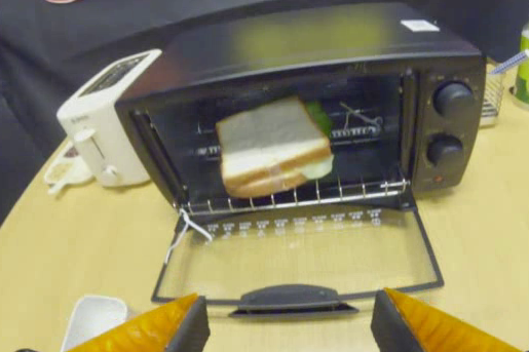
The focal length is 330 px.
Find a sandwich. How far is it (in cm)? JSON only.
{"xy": [274, 150], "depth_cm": 30.9}
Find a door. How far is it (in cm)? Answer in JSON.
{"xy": [296, 262], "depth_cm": 31.4}
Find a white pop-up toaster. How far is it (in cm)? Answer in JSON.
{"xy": [104, 117], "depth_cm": 36.1}
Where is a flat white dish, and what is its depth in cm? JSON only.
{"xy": [91, 317], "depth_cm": 26.6}
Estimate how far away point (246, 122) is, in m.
0.354
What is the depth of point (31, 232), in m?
0.405
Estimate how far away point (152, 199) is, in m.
0.436
